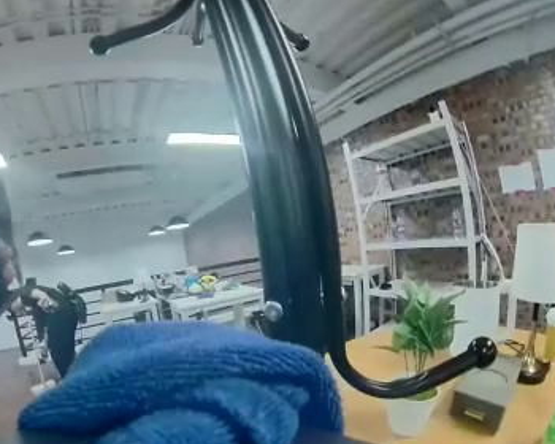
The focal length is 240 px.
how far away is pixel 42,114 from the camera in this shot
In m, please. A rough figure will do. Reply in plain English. Around 1.8 m.
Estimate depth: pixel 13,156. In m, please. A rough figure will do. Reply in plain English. The depth is 2.0 m.
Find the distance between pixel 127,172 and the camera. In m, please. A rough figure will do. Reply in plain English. Its depth is about 3.3 m.
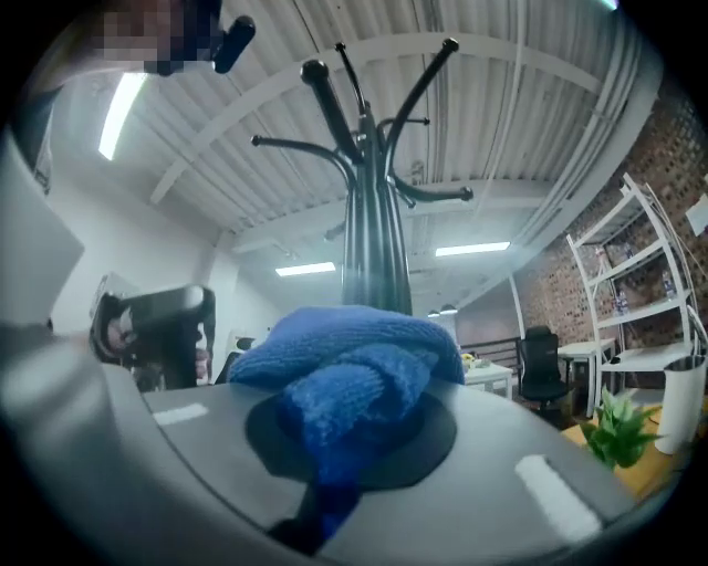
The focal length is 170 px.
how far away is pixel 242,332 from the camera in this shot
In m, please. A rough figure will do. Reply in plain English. Around 3.1 m.
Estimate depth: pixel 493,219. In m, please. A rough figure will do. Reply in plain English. The depth is 2.2 m.
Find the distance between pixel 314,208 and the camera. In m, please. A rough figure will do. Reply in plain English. Its depth is about 2.3 m.
